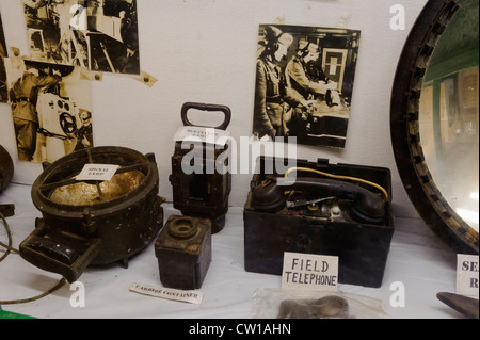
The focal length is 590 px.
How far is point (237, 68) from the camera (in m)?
1.17
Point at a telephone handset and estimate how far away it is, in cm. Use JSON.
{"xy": [320, 192], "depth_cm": 103.4}
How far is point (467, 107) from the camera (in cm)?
100.1
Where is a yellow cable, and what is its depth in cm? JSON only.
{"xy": [338, 177], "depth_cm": 112.2}
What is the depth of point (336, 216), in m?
1.02
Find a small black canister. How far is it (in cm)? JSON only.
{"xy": [184, 252], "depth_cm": 99.7}
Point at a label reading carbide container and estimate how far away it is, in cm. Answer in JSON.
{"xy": [169, 293], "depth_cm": 102.8}
